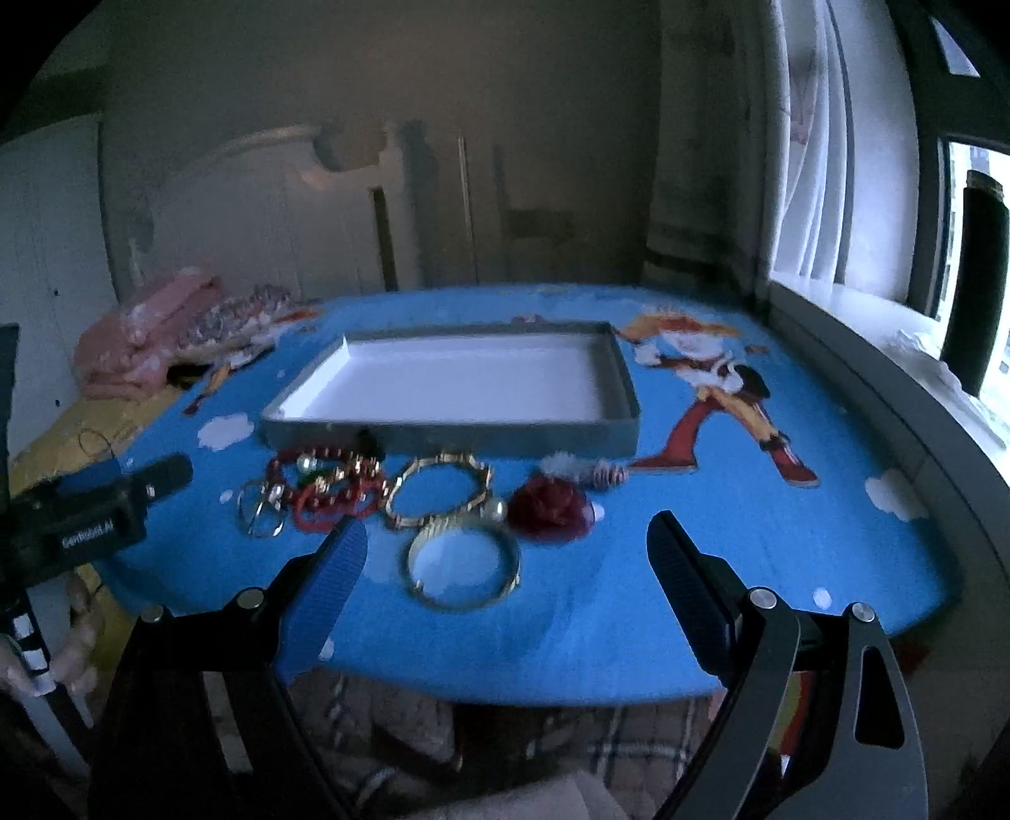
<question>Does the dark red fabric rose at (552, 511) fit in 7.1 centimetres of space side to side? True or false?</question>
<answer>true</answer>
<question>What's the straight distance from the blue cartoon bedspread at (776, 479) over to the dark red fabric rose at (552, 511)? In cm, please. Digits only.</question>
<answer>16.6</answer>
